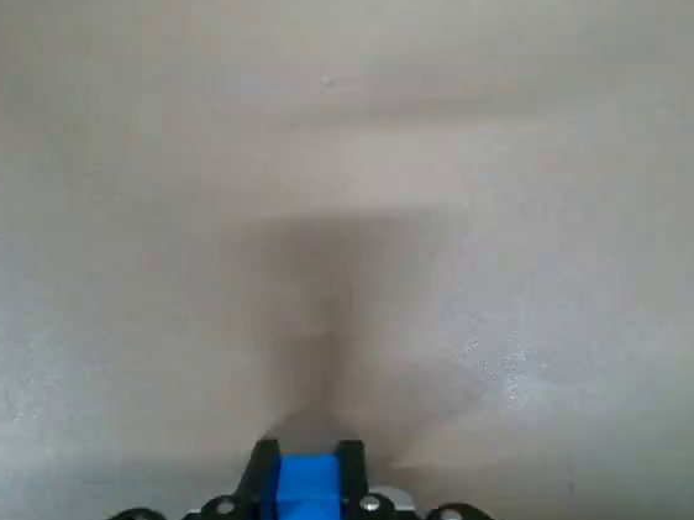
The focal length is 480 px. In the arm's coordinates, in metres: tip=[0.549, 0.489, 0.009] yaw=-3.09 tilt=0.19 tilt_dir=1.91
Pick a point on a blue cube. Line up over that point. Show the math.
Blue cube: pixel (306, 510)
Spot straight below the gripper: (315, 461)
Offset right in the picture ≈ -0.002 m
Offset up in the picture ≈ 0.002 m
Picture right, in the arm's axes = (cos(yaw), sin(yaw)) = (cos(-3.09), sin(-3.09)) = (-0.999, -0.052)
Picture up, in the arm's axes = (-sin(yaw), cos(yaw)) = (0.052, -0.999)
Move = offset right × picture right + offset up × picture up = -0.002 × (-0.999, -0.052) + 0.002 × (0.052, -0.999) = (0.002, -0.002) m
Target = tip + move = (0.549, 0.489) + (0.002, -0.002) = (0.551, 0.487) m
Distance to move = √(0.002² + (-0.002)²) = 0.003 m
Lined up already (within 0.02 m)? 0.003 < 0.02, so yes
